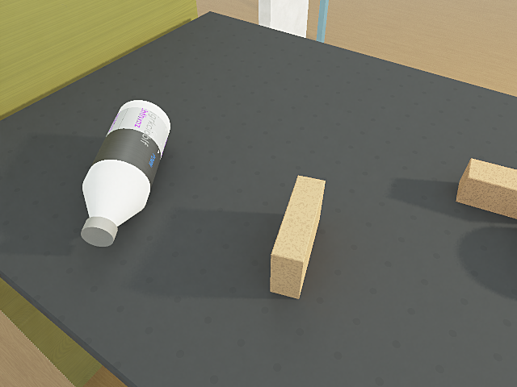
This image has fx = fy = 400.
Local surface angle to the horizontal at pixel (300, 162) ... 0°
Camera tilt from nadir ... 44°
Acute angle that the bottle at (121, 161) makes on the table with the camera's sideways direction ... 88°
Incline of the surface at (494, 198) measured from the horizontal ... 90°
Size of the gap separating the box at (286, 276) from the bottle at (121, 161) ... 149 mm
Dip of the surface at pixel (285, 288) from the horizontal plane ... 90°
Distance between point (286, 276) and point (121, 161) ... 202 mm
